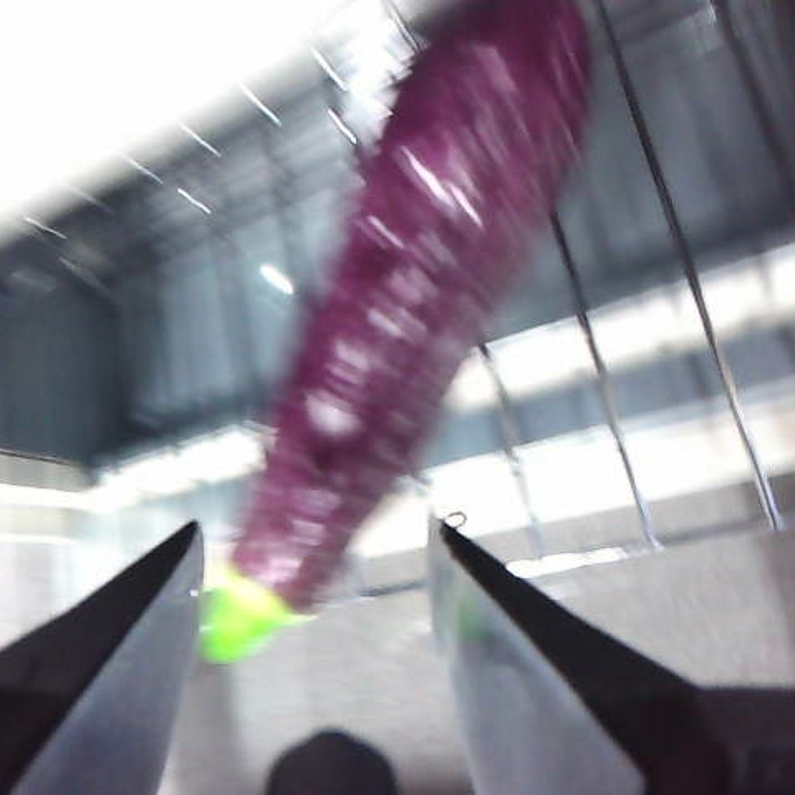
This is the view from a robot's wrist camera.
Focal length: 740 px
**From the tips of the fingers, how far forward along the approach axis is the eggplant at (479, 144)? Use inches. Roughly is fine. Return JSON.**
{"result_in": 1}

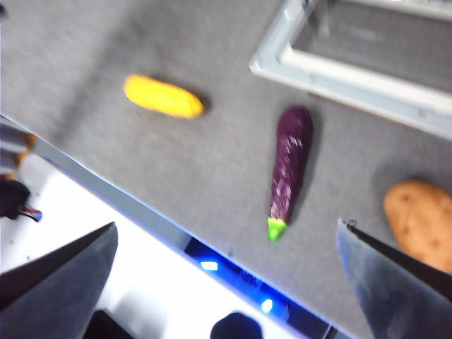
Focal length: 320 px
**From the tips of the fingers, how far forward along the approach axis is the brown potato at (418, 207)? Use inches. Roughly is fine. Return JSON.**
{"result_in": 6}

